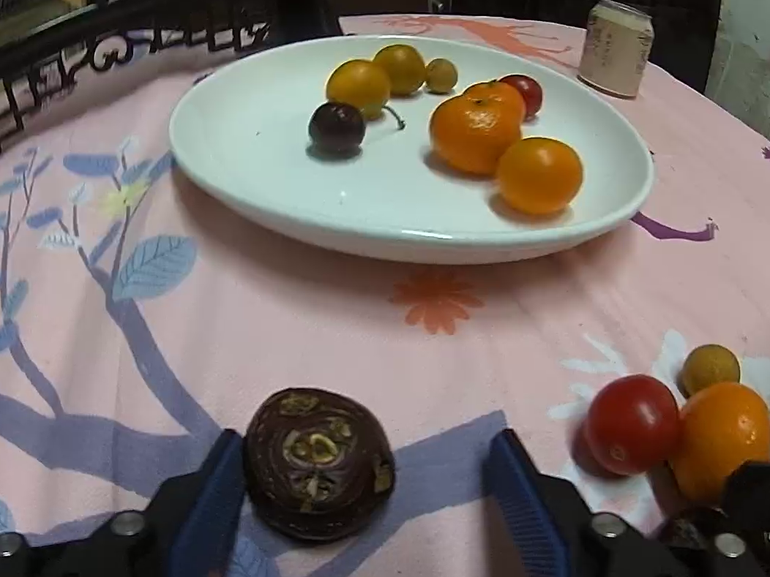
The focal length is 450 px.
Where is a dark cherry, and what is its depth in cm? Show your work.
Location: (336, 127)
Edge pixels: (308, 127), (364, 138)
Span in pixels = √((364 − 308)² + (138 − 127)²) = 57 px
True span ≈ 2.8 cm
Depth = focal length × true span / span in pixels = 450 × 2.8 / 57 = 22.1 cm
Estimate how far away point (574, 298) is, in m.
0.167
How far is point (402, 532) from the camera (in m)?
0.111
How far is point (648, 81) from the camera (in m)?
0.382
